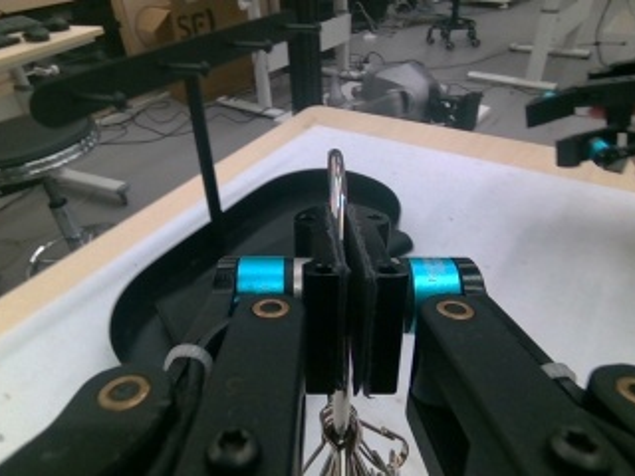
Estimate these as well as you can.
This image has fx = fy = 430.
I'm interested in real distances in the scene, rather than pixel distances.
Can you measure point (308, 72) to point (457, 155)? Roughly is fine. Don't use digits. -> Three feet
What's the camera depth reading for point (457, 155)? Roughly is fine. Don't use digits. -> Two feet
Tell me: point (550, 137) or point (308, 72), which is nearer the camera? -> Point (308, 72)
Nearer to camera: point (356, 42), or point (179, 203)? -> Point (179, 203)
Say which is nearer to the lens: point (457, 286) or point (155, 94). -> Point (457, 286)
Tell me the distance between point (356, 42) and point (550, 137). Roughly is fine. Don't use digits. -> Six feet
